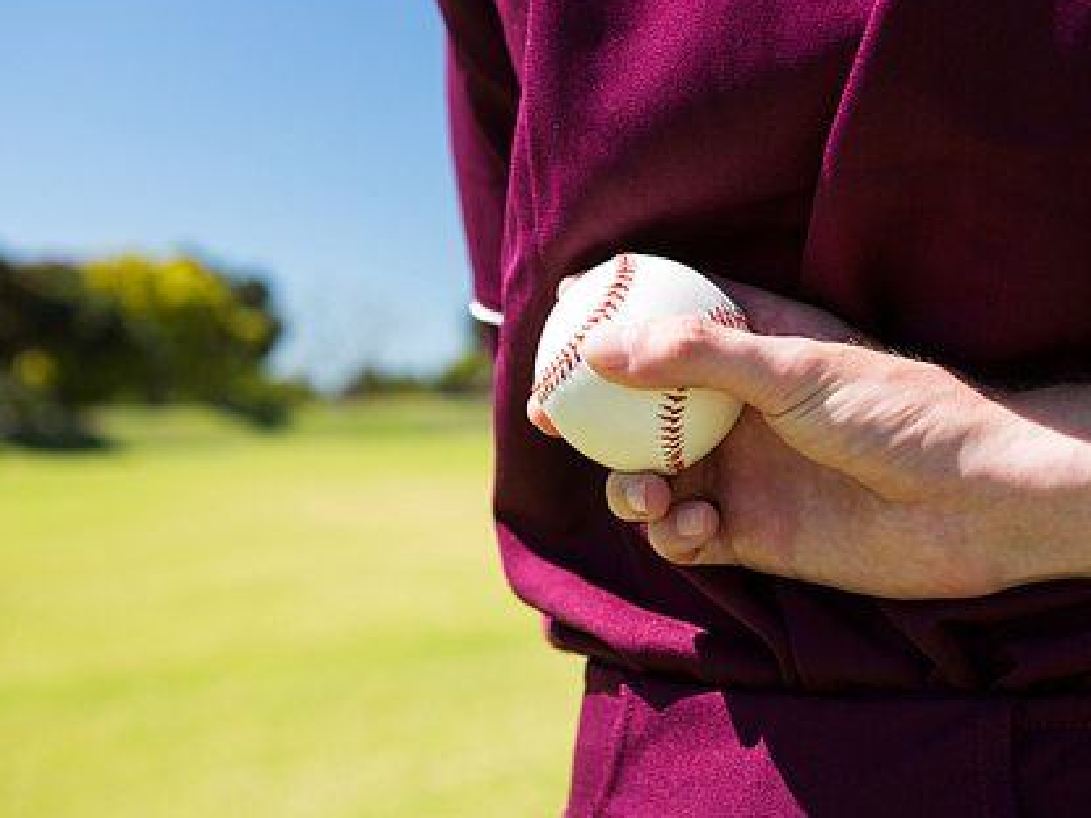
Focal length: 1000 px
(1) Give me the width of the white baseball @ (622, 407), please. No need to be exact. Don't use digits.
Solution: seven centimetres
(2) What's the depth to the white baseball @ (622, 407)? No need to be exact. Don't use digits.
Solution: thirty-four centimetres
